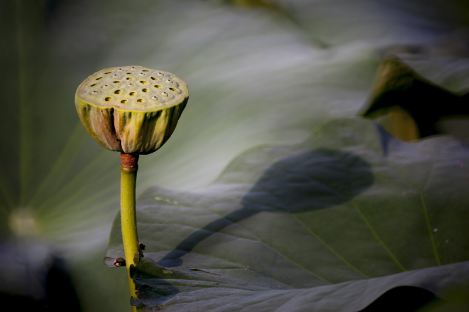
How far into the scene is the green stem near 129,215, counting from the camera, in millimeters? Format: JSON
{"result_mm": 552}

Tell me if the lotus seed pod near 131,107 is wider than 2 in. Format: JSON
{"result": true}

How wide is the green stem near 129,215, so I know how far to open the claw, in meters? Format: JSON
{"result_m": 0.012}

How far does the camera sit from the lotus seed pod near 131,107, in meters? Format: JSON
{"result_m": 0.498}

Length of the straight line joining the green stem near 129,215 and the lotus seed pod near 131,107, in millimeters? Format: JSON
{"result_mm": 106}

